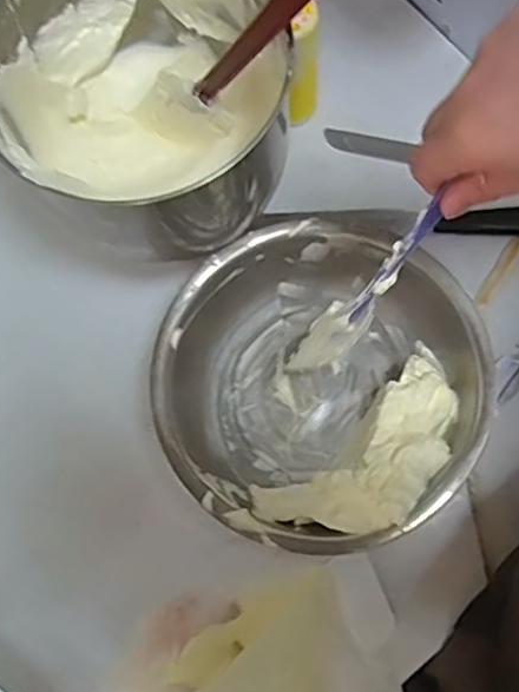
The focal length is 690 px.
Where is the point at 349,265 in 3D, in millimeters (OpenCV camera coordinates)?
(81, -72, 612)

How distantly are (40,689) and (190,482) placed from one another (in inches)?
8.78

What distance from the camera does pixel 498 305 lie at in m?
0.632

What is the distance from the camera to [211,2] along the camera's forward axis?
0.558 metres

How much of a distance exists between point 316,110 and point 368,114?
0.175 feet

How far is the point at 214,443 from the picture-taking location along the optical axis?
588 millimetres

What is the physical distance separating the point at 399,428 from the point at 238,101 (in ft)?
1.003

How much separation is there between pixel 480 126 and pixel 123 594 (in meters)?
0.507

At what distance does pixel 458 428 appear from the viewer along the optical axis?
0.542 meters

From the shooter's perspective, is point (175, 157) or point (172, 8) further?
point (175, 157)

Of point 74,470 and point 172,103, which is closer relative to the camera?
point 172,103

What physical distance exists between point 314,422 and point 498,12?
16.77 inches

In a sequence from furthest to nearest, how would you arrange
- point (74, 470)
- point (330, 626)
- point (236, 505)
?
point (74, 470)
point (236, 505)
point (330, 626)

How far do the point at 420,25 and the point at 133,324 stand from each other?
43.4cm

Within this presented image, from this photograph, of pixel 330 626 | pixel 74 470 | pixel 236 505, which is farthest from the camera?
pixel 74 470

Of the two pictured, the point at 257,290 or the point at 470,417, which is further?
the point at 257,290

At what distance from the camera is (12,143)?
0.516 meters

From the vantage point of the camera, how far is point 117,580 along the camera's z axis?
0.636 m

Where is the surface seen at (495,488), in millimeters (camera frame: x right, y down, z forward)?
(206, 124, 593)

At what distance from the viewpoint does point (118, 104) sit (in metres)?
0.627

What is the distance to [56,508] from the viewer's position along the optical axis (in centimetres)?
65.6

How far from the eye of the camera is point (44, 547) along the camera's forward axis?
636 millimetres

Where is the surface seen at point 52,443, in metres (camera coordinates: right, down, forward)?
(-0.203, 0.096, 0.679)
